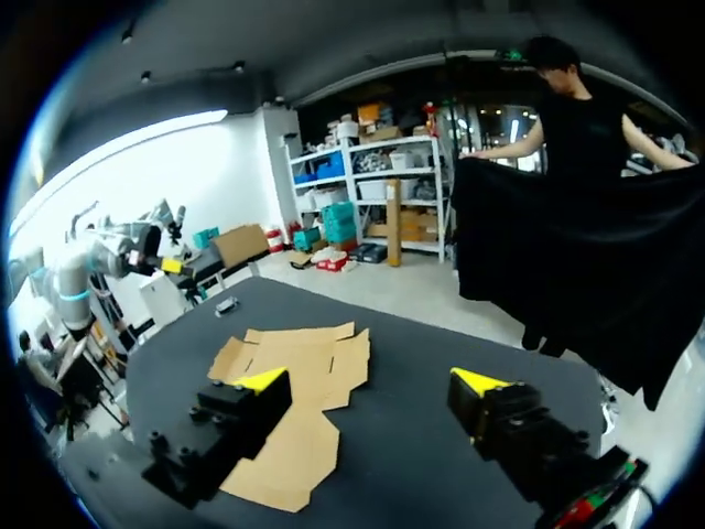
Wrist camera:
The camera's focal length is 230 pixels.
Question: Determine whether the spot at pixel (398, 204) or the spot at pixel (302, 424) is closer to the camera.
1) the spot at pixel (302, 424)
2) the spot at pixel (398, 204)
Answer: 1)

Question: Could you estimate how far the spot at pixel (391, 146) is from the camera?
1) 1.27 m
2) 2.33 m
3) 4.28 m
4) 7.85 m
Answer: 2)

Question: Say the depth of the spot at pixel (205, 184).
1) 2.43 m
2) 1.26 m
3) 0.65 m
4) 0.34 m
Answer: 1)

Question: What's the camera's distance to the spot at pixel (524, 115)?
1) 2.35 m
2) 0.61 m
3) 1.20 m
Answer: 1)

